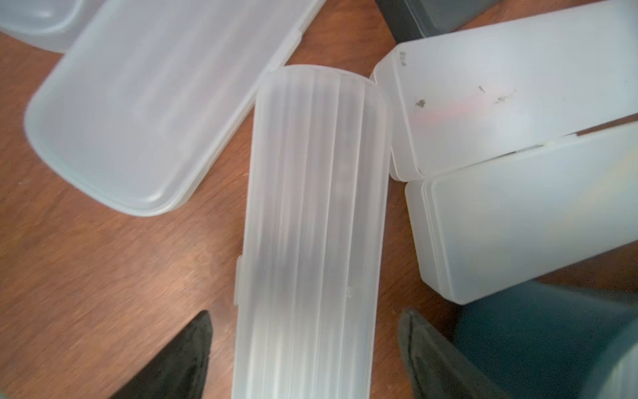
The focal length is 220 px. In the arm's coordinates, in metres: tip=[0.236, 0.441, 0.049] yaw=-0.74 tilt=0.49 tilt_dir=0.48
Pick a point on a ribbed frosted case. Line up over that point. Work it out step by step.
Ribbed frosted case: pixel (311, 223)
Spot straight below the gripper: (297, 287)
Offset right in the image ~ 0.002 m
Offset up in the image ~ 0.039 m
Image right, in the arm's axes = (cos(yaw), sin(yaw)) = (cos(-0.74), sin(-0.74)) = (0.738, -0.674)
Image up, in the arm's axes = (-sin(yaw), cos(yaw)) = (0.674, 0.738)
Move = offset right * image right + offset up * image up = 0.002 * (0.738, -0.674) + 0.039 * (0.674, 0.738) = (0.028, 0.027) m
Goal = tip + move = (0.236, 0.441) + (0.028, 0.027) = (0.264, 0.468) m
Length of the move = sqrt(0.028**2 + 0.027**2) = 0.039 m
Lined up before the move (within 0.02 m)? 0.039 >= 0.02, so no
